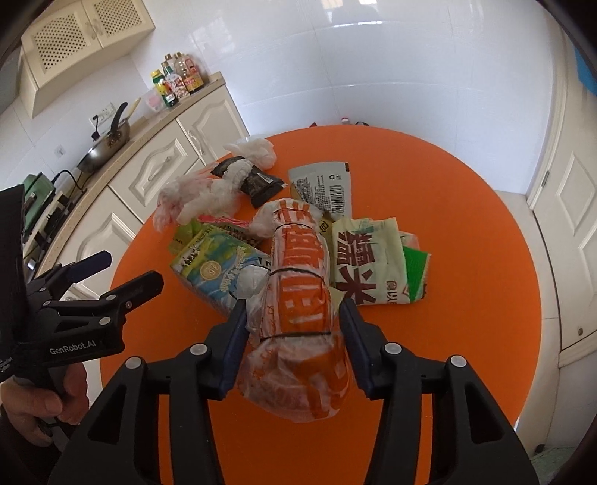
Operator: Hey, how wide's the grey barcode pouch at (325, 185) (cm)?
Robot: About 4.6 cm.
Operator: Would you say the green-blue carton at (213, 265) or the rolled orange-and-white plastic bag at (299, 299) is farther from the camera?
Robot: The green-blue carton.
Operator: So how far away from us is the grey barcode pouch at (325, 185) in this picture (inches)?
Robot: About 7.4 in.
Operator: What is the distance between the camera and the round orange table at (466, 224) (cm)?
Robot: About 16.7 cm.
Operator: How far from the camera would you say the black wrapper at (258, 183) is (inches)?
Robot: About 10.2 in.
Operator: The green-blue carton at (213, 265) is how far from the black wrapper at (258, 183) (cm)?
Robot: About 13.2 cm.
